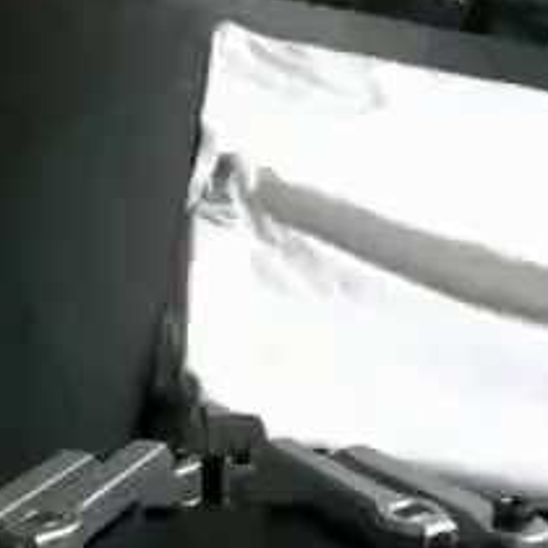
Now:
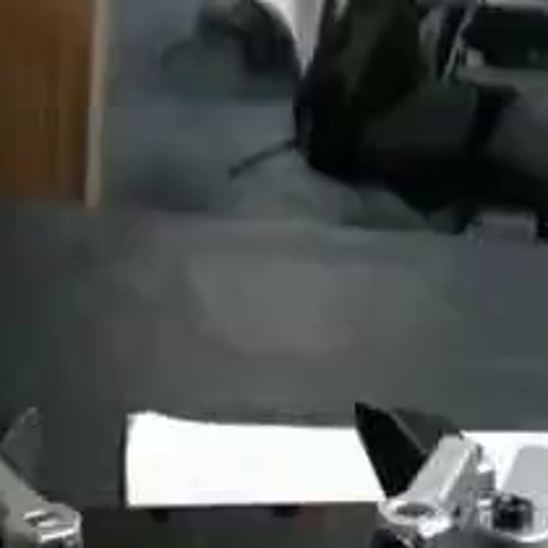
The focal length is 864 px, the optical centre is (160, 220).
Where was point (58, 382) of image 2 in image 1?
[78, 51]
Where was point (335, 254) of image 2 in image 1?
[320, 16]
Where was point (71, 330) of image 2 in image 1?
[89, 26]
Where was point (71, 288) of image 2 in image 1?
[90, 5]
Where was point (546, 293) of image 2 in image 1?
[501, 60]
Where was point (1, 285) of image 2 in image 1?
out of view
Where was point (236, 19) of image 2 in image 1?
out of view
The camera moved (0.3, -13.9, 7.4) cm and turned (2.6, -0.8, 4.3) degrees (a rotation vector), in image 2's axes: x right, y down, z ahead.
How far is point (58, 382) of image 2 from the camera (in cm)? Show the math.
Same point in image 1: (78, 51)
Lens distortion: small
Corrected for the turn = (78, 51) rotated by (-2.6, 0.8, -4.3) degrees = (80, 98)
Parallax in y = 98 − 382 = -284 px
Pixels from centre = 98 − 220 = -122 px
Depth = (focal length × move down − pixels from centre × move ahead) / parallax = (864 × (-13.9) − (-122) × 7.4) / (-284) = (-12009.6 − (-902.8)) / (-284) = -11106.8 / (-284) = 39.1 cm
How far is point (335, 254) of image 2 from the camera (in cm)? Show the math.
Same point in image 1: (320, 16)
Lens distortion: small
Corrected for the turn = (320, 16) rotated by (-2.6, 0.8, -4.3) degrees = (317, 45)
Parallax in y = 45 − 254 = -209 px
Pixels from centre = 45 − 220 = -175 px
Depth = (focal length × move down − pixels from centre × move ahead) / parallax = (864 × (-13.9) − (-175) × 7.4) / (-209) = (-12009.6 − (-1295)) / (-209) = -10714.6 / (-209) = 51.3 cm
